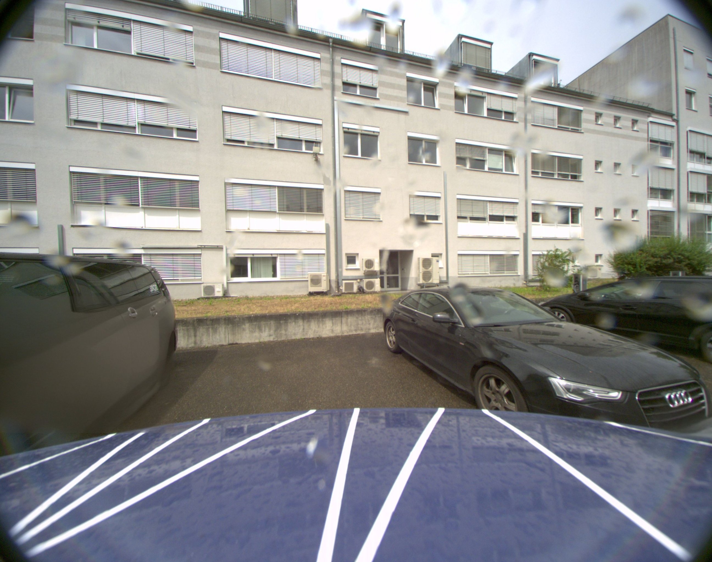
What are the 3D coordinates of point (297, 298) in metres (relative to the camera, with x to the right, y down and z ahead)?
(-2.67, 0.66, 11.11)

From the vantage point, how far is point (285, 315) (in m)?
6.88

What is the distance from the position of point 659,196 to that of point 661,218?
213 centimetres

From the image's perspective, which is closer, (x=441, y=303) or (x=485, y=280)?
(x=441, y=303)

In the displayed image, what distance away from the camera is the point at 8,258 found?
29.5ft

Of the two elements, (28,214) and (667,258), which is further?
(667,258)

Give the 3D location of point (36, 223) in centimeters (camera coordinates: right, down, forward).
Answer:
(-1181, -221, 920)

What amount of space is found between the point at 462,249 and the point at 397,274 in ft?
12.5

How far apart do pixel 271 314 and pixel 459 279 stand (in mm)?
10441

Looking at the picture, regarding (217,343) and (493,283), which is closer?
(217,343)

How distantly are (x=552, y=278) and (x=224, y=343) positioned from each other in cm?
1223

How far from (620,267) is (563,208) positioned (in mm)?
7052

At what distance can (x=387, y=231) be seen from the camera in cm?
1255

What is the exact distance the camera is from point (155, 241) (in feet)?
33.0

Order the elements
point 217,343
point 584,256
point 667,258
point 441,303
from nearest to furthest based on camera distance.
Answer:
point 441,303
point 217,343
point 667,258
point 584,256

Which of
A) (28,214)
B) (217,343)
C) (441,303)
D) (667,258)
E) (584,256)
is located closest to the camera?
(441,303)

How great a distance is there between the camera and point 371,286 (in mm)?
11968

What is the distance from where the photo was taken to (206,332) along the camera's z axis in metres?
5.64

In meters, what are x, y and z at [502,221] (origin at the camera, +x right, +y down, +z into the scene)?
(9.49, -4.07, 16.32)

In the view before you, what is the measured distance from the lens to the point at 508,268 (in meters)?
18.1

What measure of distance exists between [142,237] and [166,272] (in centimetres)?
159

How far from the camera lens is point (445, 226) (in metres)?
13.4

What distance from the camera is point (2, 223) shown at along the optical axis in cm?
898
